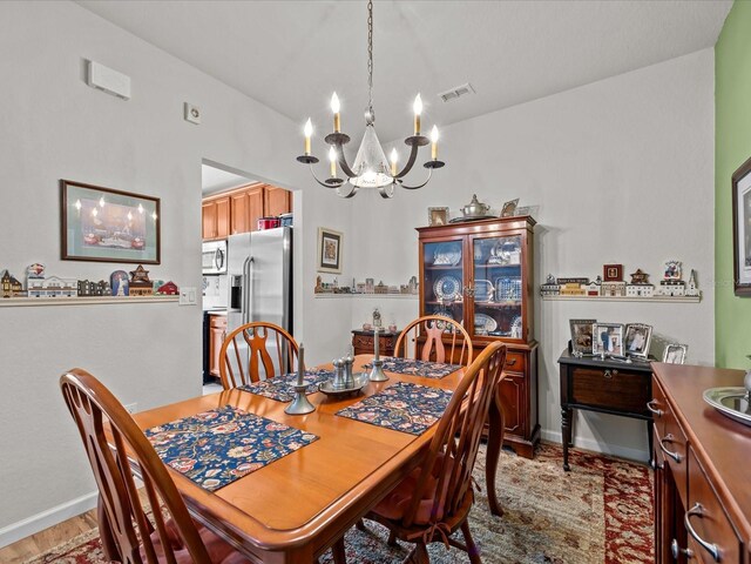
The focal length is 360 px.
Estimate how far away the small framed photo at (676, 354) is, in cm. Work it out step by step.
Edges: (662, 354), (687, 354)
Actual size: about 14.8 cm
Size in pixels = 687 - 662 = 25 px
Depth = focal length * actual size / size in pixels = 360 * 14.8 / 25 = 213.1 cm
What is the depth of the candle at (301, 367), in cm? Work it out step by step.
Edges: (301, 343), (300, 385)
Actual size: about 15.3 cm
Size in pixels = sqrt((301 - 300)^2 + (385 - 343)^2) = 42 px
Depth = focal length * actual size / size in pixels = 360 * 15.3 / 42 = 131.1 cm
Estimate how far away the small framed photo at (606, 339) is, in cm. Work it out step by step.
Edges: (608, 323), (608, 356)
Actual size: about 22.1 cm
Size in pixels = 356 - 323 = 33 px
Depth = focal length * actual size / size in pixels = 360 * 22.1 / 33 = 241.1 cm
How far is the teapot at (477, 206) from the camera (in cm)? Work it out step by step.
Edges: (469, 201), (488, 215)
Actual size: about 18.9 cm
Size in pixels = sqrt((488 - 469)^2 + (215 - 201)^2) = 24 px
Depth = focal length * actual size / size in pixels = 360 * 18.9 / 24 = 283.5 cm
